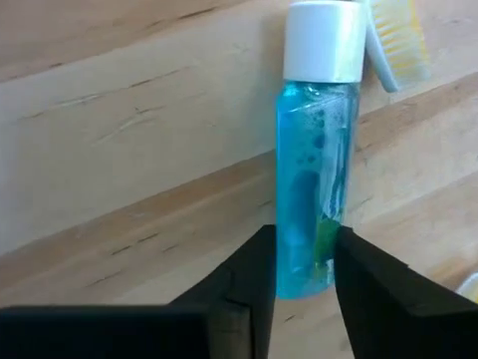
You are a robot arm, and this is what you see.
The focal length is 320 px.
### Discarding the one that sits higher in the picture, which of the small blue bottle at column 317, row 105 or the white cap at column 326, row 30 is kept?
the small blue bottle

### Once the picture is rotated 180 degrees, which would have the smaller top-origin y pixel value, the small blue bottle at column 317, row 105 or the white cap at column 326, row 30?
the small blue bottle

